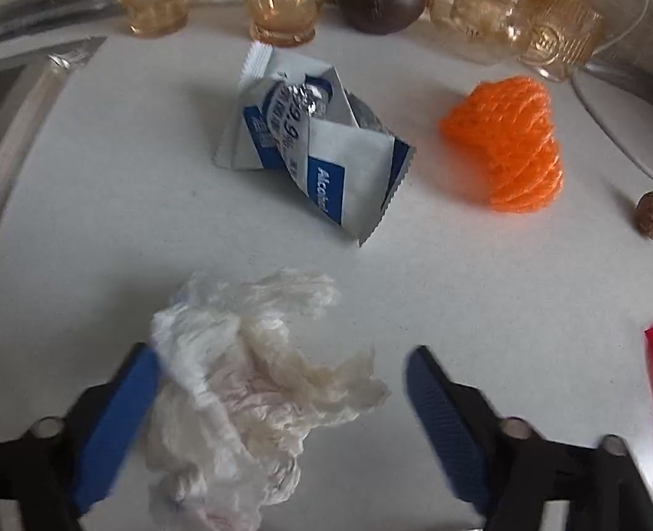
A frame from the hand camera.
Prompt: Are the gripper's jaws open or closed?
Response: The gripper's jaws are open.

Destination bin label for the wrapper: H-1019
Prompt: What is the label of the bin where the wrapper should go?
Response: The wrapper should go in the bin labelled H-1019.

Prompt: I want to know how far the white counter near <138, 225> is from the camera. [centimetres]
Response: 15.9cm.

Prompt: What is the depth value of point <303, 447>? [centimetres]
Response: 13.0cm, roughly.

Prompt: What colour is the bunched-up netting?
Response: Bright orange

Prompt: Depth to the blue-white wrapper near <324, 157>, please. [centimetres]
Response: I'd estimate 15.3cm.

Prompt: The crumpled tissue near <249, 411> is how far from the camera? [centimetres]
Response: Its depth is about 12.1cm.

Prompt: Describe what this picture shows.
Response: A gripper with two jaws is over a pale surface holding a crumpled plastic-like or tissue-like piece, a crumpled wrapper, a bunched-up net and some glassy items at the back.

